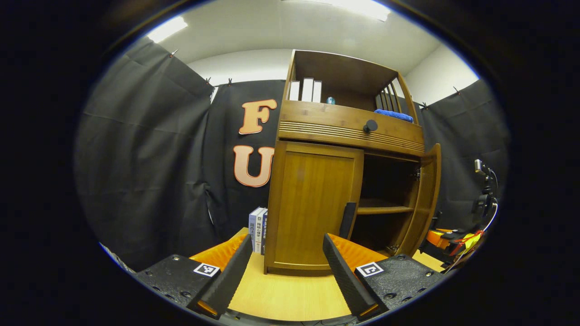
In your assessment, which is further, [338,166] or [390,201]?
[390,201]

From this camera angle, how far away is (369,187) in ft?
2.40

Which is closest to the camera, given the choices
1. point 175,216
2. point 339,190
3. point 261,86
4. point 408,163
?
point 339,190

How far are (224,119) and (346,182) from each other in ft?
3.47

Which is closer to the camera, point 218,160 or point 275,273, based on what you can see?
point 275,273

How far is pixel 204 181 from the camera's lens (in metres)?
0.97

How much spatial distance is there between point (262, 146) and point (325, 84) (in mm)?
641

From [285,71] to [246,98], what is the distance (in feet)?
1.44

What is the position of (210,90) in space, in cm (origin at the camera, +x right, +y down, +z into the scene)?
(-72.2, -78.4, 103.2)

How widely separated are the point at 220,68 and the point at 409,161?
5.638 feet

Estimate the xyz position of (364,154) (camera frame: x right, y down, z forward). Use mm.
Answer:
(246, -40, 430)

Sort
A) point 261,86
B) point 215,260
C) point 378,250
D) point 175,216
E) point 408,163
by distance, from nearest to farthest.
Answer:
point 215,260
point 408,163
point 378,250
point 175,216
point 261,86

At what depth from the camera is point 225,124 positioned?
104.2cm

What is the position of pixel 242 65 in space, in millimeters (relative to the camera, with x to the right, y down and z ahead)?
(-450, -1097, 1039)

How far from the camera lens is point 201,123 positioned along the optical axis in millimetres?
954

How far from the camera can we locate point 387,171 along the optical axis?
64.6 centimetres

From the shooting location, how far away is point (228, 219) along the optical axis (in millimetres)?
1045

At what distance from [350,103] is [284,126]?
2.115 ft

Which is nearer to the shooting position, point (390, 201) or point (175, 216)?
point (390, 201)

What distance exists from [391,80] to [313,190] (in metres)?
0.83

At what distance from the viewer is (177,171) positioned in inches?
29.49

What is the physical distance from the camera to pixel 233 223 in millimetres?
1038

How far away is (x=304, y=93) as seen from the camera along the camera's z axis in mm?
513
